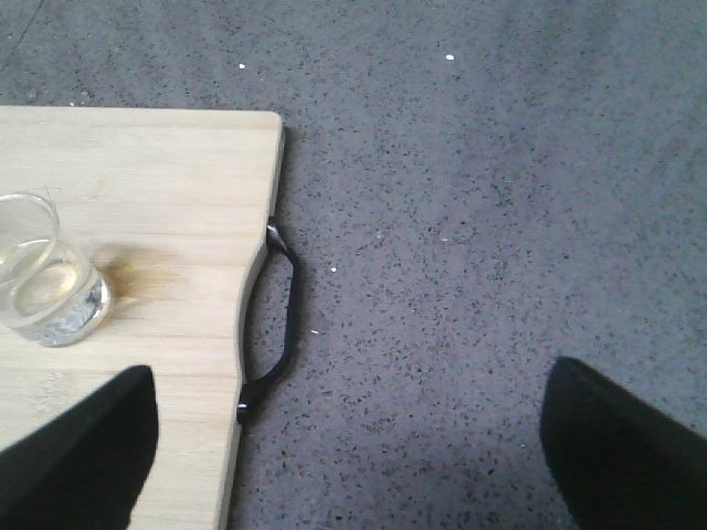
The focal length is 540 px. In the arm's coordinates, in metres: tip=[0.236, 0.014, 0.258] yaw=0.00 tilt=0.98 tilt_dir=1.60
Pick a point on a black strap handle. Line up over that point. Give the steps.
Black strap handle: pixel (254, 391)
Where the gripper would land: (379, 521)
Error right in the image ~ -0.055 m
Error up in the image ~ 0.054 m
Image right, in the arm's axes = (cos(yaw), sin(yaw)) = (cos(0.00), sin(0.00)) = (1.000, 0.000)
Image up, in the arm's axes = (-sin(yaw), cos(yaw)) = (0.000, 1.000)
Move = error right * image right + error up * image up = -0.055 * (1.000, 0.000) + 0.054 * (0.000, 1.000) = (-0.055, 0.054) m
Target = tip + move = (0.236, 0.014) + (-0.055, 0.054) = (0.181, 0.068) m
Length of the move = sqrt((-0.055)**2 + 0.054**2) = 0.077 m
Lined up to begin with (within 0.02 m)? 0.077 >= 0.02, so no
